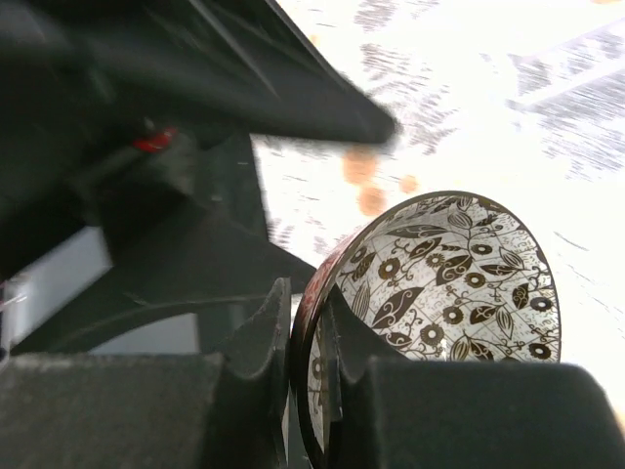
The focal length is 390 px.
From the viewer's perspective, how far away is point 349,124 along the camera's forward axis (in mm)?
101

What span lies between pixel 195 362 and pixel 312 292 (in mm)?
85

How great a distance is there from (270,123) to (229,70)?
0.063ft

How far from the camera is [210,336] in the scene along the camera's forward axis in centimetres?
42.7

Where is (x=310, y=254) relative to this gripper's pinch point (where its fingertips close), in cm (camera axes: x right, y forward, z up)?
(-0.1, 23.6, 0.3)

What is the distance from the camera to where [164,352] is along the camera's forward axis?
459mm

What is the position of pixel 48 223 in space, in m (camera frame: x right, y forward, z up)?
(-0.098, 0.141, 0.006)

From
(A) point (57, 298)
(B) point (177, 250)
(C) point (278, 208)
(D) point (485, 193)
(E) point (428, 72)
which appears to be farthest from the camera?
(A) point (57, 298)

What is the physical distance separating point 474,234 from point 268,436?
139 mm

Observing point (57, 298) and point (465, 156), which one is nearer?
point (465, 156)

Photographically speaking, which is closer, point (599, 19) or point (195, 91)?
point (195, 91)

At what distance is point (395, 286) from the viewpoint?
17.3 centimetres

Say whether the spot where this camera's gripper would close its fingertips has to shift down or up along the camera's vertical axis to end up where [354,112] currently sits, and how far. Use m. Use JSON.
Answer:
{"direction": "up", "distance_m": 0.053}

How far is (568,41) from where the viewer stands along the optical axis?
0.998ft

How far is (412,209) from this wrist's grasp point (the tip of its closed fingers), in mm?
52

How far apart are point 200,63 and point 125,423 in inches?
3.55

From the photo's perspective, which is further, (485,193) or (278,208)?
(278,208)

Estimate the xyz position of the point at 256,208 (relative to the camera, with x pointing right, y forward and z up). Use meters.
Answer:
(-0.063, 0.430, 0.034)

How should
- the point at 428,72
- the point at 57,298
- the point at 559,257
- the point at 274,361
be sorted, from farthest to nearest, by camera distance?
the point at 57,298 → the point at 428,72 → the point at 559,257 → the point at 274,361

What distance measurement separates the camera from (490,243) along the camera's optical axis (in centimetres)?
17.0

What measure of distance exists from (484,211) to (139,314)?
0.149m

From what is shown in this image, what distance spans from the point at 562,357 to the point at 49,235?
0.313 meters

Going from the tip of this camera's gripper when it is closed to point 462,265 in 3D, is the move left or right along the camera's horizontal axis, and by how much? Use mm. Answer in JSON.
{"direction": "right", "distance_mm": 70}

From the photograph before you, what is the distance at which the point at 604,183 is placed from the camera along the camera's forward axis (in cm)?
27.4

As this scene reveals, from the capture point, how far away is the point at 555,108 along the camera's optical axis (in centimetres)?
29.9

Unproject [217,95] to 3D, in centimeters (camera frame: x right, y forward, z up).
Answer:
(-2.2, 8.9, 3.4)

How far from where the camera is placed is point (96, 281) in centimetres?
15.3
